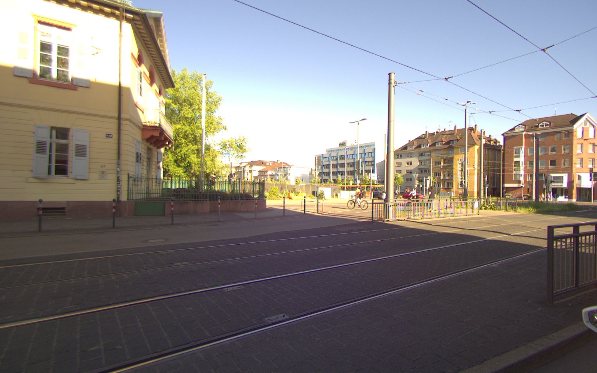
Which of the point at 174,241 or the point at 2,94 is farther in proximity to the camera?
the point at 2,94

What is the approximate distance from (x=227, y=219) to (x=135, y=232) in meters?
4.28

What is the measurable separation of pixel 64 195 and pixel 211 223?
643 centimetres

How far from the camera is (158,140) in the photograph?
19.3 m

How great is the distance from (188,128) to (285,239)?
4679 centimetres

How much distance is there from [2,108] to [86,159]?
316 centimetres

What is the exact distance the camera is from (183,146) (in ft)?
171

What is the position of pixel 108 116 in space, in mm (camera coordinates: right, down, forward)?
(-8480, -3093, 13544)

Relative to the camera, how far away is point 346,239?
8378 millimetres

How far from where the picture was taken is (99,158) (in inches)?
528

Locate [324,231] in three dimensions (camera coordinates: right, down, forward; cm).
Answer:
(76, 130, 979)

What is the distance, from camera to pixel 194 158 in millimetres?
55619

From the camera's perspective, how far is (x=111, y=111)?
44.5 ft

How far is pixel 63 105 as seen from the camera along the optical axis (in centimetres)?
1264

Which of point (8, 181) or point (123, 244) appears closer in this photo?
point (123, 244)

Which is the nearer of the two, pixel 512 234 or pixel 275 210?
pixel 512 234

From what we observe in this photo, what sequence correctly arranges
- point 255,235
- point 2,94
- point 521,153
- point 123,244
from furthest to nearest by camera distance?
point 521,153, point 2,94, point 255,235, point 123,244

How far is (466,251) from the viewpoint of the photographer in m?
6.94

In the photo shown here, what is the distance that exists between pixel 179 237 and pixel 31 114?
9.08m

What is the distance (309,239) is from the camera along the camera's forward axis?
27.0ft

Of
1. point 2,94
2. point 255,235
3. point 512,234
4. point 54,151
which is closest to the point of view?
point 255,235

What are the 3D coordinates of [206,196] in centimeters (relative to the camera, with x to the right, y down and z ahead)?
(-495, 42, 1603)

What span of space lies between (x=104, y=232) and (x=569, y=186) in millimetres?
92981
